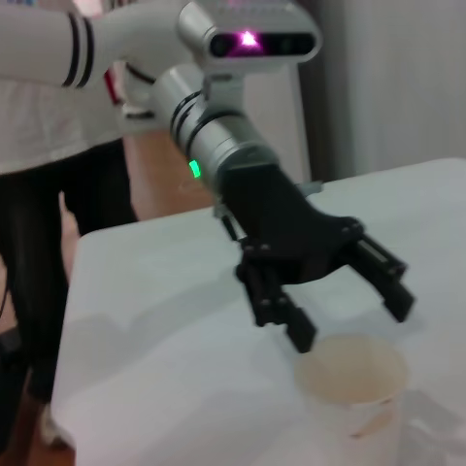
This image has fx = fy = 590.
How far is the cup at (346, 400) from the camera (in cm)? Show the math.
Actual size ≈ 5.9 cm
Edge pixels: (305, 400), (401, 400)
Size in pixels = 401 - 305 = 96 px
Distance = focal length × actual size / size in pixels = 590 × 5.9 / 96 = 36.3 cm
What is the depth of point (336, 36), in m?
1.747
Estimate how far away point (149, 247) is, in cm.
75.8
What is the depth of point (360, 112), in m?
1.680
